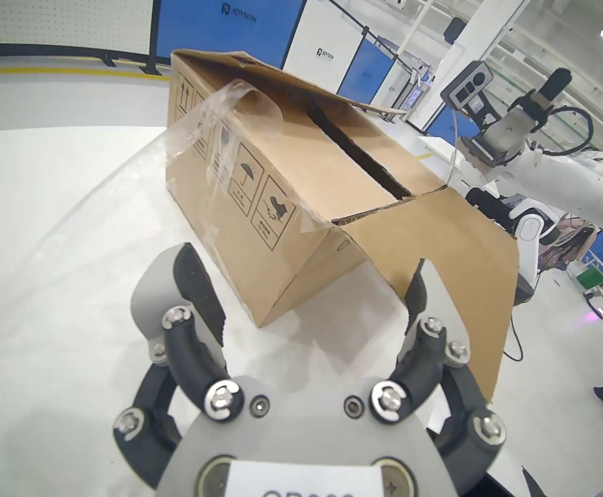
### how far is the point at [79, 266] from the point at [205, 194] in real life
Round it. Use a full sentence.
The point at [79, 266] lies at a distance from the point at [205, 194] of about 5 inches.

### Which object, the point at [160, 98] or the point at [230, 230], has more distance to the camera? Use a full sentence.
Of the two, the point at [160, 98] and the point at [230, 230], the farther is the point at [160, 98].

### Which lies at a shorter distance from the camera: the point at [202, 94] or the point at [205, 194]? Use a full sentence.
Comparing the point at [202, 94] and the point at [205, 194], the smaller distance from the camera belongs to the point at [202, 94].

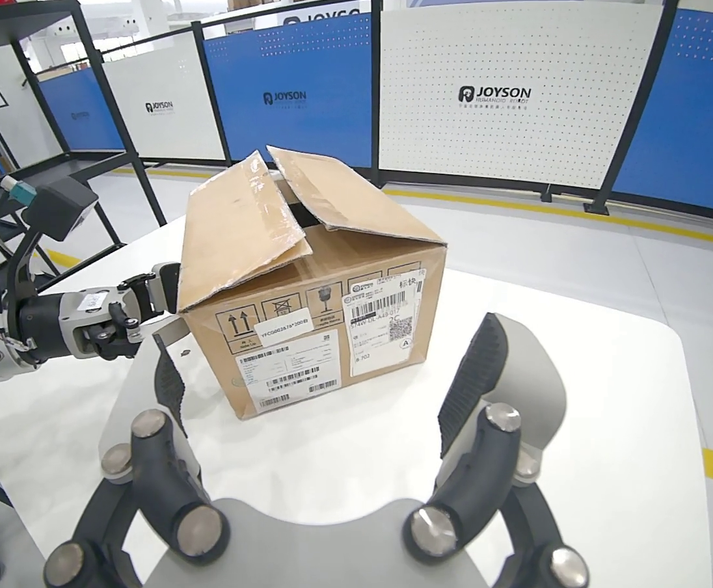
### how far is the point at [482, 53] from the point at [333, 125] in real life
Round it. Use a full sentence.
The point at [482, 53] lies at a distance from the point at [333, 125] of about 43 inches.

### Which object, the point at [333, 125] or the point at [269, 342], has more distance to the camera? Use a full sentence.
Of the two, the point at [333, 125] and the point at [269, 342], the farther is the point at [333, 125].

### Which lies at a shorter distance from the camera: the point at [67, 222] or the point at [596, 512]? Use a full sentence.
Comparing the point at [67, 222] and the point at [596, 512], the smaller distance from the camera belongs to the point at [67, 222].

